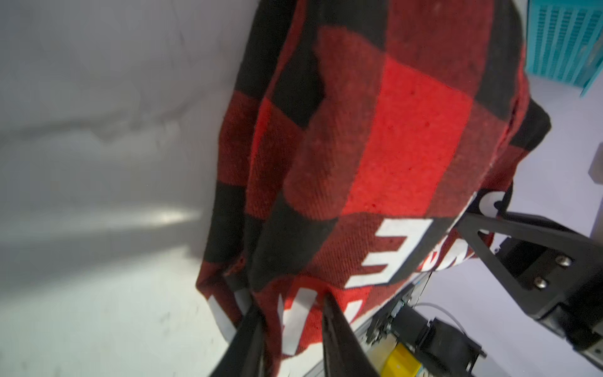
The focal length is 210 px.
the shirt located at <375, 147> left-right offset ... right by 2.3 cm
